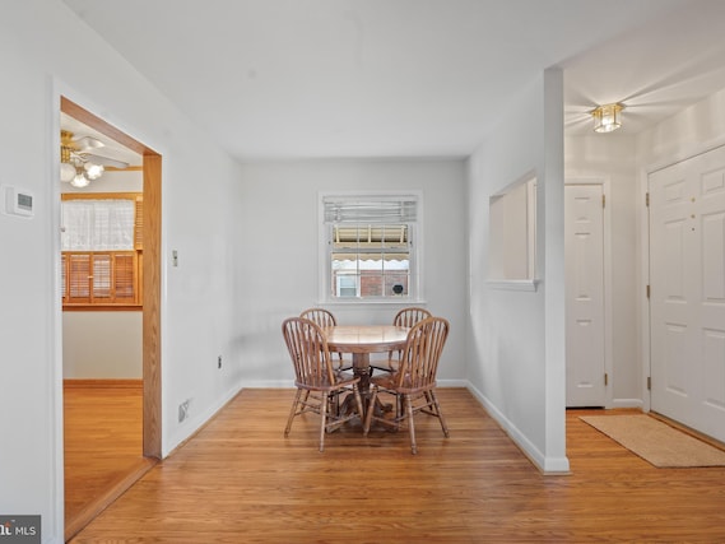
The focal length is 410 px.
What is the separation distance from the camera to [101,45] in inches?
85.2

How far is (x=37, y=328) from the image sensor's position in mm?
1717

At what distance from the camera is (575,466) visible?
2.66 m

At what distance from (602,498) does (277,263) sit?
353 cm

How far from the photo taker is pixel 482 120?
11.2 ft

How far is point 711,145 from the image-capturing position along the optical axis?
3.03m

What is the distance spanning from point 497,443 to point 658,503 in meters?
0.99

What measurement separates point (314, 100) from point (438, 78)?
887mm

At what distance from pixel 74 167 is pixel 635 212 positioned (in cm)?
510

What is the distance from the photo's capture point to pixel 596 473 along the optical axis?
2.57 metres

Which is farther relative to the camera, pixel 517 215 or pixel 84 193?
pixel 84 193

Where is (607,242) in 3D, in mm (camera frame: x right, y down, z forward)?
(2241, -269, 3807)

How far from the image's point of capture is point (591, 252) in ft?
12.5

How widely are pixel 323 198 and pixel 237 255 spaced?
44.4 inches

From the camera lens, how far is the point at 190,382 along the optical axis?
10.6 feet

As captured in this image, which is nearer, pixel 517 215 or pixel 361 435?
pixel 361 435

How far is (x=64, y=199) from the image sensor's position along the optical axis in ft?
15.3

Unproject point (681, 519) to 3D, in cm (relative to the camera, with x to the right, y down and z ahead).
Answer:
(161, 125, 210)

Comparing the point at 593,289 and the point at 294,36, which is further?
the point at 593,289

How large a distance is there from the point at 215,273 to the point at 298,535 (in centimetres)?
247

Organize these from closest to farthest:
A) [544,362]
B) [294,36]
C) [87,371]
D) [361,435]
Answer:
[294,36], [544,362], [361,435], [87,371]

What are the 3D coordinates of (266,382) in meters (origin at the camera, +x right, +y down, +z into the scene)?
(-1.06, 1.23, 4.59)

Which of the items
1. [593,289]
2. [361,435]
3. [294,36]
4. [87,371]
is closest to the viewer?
[294,36]
